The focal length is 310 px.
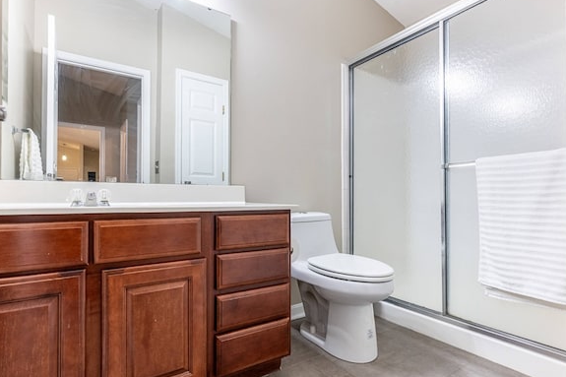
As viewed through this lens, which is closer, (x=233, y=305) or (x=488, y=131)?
(x=233, y=305)

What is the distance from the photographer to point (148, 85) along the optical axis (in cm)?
154

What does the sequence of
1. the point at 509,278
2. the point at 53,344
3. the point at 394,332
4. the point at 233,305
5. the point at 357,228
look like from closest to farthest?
the point at 53,344, the point at 233,305, the point at 509,278, the point at 394,332, the point at 357,228

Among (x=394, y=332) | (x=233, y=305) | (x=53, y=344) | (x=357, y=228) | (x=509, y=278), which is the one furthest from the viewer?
(x=357, y=228)

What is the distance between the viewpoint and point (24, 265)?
847 mm

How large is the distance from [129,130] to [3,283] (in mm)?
851

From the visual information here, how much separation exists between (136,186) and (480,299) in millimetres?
1947

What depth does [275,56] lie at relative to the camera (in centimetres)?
202

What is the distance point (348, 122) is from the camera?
2395 millimetres

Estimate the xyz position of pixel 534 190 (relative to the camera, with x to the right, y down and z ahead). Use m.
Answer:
(1.17, 0.01, 1.44)

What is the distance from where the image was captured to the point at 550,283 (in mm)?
1365

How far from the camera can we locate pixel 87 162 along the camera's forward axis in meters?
1.35

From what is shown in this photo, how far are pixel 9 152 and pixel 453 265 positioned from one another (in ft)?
7.59

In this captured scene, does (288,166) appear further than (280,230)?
Yes

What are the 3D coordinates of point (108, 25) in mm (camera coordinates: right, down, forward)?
(-831, -778, 1459)

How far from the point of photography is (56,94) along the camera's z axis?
1330 mm

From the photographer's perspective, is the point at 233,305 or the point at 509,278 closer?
the point at 233,305

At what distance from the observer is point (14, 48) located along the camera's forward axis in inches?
49.1

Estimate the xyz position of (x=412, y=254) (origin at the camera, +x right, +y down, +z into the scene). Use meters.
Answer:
(0.89, 0.45, 2.09)

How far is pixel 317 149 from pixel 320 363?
53.6 inches

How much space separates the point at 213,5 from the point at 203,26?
155 mm

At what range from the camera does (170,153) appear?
1.58m

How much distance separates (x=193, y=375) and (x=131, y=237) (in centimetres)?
57
